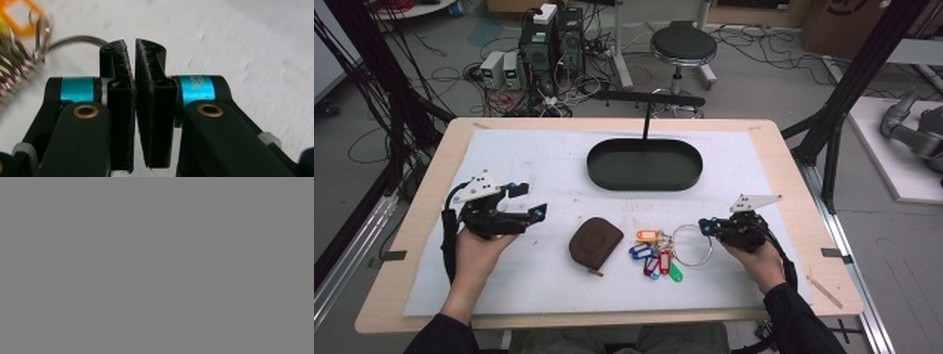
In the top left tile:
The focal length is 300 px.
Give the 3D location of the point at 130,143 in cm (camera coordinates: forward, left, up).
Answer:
(9.0, 0.8, -1.7)

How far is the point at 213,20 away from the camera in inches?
7.06

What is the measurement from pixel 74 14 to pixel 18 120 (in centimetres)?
7.7

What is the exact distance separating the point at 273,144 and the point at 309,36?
0.390 ft

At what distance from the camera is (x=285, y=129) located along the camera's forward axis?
0.475 feet

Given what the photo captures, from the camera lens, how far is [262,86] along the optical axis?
0.513 feet

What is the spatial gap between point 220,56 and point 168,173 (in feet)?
0.229

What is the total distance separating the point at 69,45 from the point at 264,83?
4.20 inches

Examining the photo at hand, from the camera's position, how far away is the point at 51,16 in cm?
18.1

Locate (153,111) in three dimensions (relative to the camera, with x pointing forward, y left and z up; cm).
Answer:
(8.7, 0.1, -0.6)

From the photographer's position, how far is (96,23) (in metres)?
0.178

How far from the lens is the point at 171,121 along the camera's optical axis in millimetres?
89

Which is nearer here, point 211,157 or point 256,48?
point 211,157

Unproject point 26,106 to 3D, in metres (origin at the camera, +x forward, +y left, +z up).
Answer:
(0.147, 0.068, -0.010)

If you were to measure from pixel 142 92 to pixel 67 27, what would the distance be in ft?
0.328

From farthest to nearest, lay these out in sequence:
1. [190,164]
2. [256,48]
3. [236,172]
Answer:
[256,48] > [190,164] > [236,172]

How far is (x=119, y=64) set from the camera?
0.328ft

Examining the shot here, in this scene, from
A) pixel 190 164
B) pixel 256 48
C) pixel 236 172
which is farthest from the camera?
pixel 256 48

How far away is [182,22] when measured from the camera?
0.178m

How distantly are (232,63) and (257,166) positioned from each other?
0.355ft

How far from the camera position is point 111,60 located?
10.6cm

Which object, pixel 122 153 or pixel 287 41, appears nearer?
pixel 122 153
